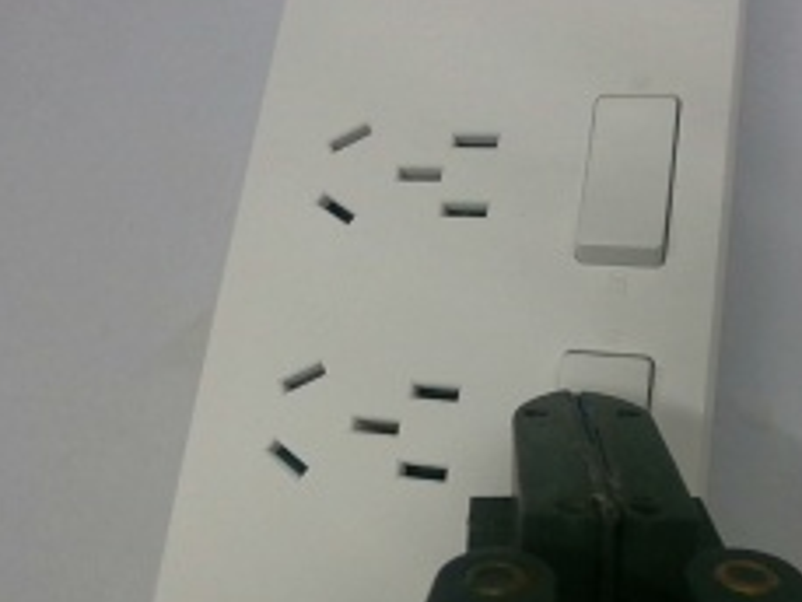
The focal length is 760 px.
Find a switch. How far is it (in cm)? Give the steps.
Position in the image: (632, 138)
Endpoints: (586, 176), (670, 184)
Size in the image = sqrt((670 - 586)^2 + (184 - 176)^2) = 84 px
Physical size: about 1.3 cm
Depth = focal length * physical size / size in the image = 760 * 1.3 / 84 = 11.8 cm
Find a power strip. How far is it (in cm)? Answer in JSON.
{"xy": [481, 229], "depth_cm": 12.4}
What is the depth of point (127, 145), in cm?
17.7
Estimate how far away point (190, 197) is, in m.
0.169
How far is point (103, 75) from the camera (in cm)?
18.3
